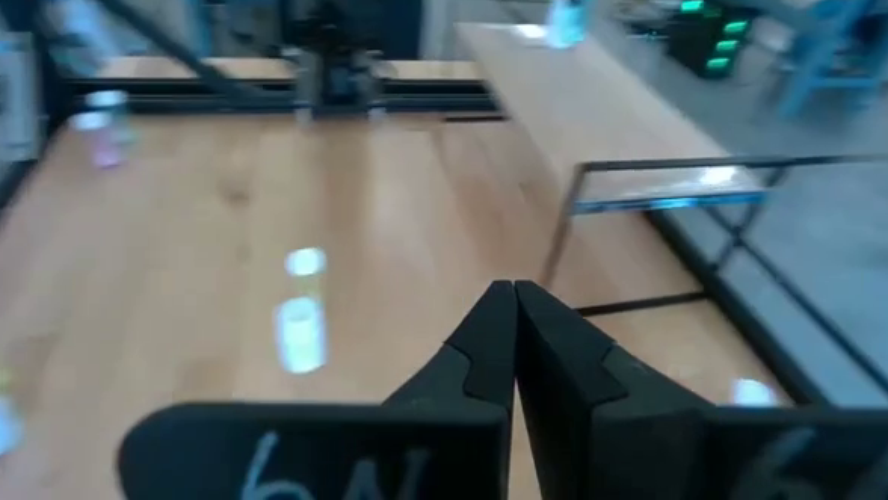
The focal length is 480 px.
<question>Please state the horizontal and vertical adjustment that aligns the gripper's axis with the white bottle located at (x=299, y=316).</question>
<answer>135 mm left, 142 mm down.</answer>
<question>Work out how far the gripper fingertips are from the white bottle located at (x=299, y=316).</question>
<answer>About 298 mm.</answer>
